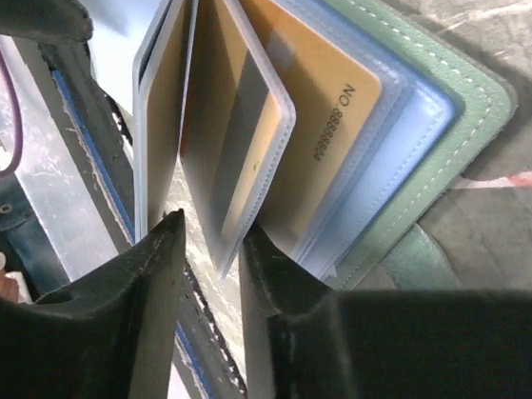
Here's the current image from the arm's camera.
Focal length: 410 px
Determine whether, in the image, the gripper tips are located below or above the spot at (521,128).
below
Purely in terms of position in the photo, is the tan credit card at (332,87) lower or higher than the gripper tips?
higher
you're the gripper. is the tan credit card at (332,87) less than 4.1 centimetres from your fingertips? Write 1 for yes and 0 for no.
0
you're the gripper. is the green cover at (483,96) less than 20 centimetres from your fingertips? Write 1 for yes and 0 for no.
1
